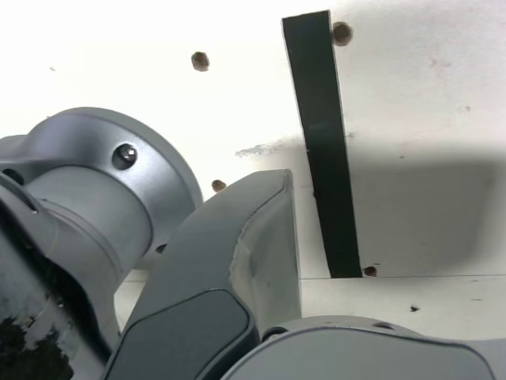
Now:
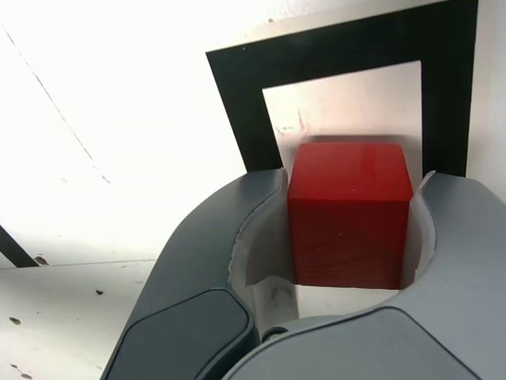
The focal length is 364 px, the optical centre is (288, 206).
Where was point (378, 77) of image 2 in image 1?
out of view
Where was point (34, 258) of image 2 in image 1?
[364, 268]
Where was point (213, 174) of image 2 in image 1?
out of view
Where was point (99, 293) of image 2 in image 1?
[414, 309]
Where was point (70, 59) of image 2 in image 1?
out of view
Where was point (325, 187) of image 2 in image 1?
out of view
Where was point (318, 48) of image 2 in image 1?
out of view
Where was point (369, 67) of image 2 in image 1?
out of view
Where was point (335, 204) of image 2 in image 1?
out of view
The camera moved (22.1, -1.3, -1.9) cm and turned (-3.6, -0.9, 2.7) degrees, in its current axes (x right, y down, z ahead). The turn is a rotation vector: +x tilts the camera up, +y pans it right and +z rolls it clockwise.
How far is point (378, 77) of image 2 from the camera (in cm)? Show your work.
Match in image 1: out of view, so can't triangulate
Depth ≈ 13.8 cm
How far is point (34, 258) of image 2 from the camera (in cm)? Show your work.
Match in image 1: (364, 268)
Lens distortion: small
Corrected for the turn = (364, 268) rotated by (3.6, 0.9, -2.7) degrees = (372, 241)
Shift in x = 372 - 34 = 338 px
Pixels from centre = 372 - 288 = 84 px
Depth = (focal length · move right - pixels from centre · move ahead) / shift = (364 · 22.1 - 84 · (-1.9)) / 338 = (8044.4 - (-159.6)) / 338 = 8204 / 338 = 24.3 cm
